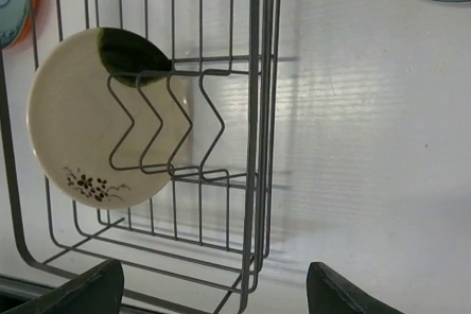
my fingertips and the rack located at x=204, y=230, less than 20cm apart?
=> no
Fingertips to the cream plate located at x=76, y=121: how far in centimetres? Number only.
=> 23.5
